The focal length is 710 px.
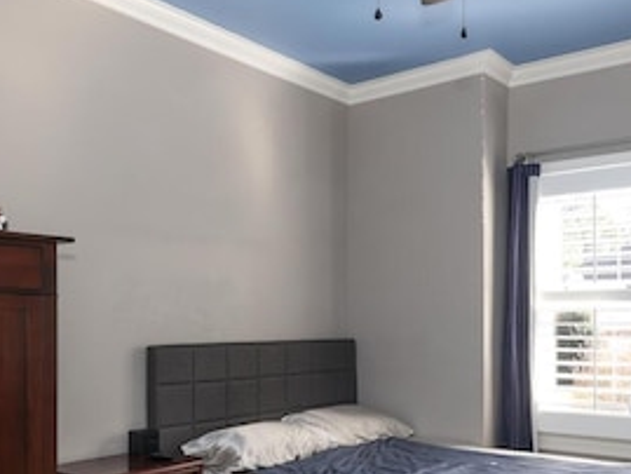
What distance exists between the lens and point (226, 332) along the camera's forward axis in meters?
4.26

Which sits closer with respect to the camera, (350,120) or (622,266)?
(622,266)

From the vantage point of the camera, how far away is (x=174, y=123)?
410cm

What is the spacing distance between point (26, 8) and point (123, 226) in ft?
3.50

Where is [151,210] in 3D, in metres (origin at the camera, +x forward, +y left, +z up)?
(3.93, 0.86, 0.13)

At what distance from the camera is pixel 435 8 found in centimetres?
389

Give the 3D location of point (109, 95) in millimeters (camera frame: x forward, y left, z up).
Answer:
(3799, 1025, 695)

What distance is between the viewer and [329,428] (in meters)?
4.06

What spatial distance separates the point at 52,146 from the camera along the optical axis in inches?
139

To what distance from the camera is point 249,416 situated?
4.13m

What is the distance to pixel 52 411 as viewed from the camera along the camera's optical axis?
2.73 m

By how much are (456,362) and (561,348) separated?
2.19 ft

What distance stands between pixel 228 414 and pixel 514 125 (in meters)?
2.62

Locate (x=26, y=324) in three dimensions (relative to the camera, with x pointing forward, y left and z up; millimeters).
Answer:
(2711, 1057, -336)

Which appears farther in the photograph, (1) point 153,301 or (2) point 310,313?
(2) point 310,313

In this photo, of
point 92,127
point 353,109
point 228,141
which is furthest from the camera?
point 353,109

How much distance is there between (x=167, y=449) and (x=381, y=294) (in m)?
1.86

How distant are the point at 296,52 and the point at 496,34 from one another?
4.04 feet

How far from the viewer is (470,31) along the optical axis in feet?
13.7

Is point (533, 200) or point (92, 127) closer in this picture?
point (92, 127)

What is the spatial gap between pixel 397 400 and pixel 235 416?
4.03 ft

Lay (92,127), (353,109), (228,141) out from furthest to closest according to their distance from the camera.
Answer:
(353,109) > (228,141) > (92,127)

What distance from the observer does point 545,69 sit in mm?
4594
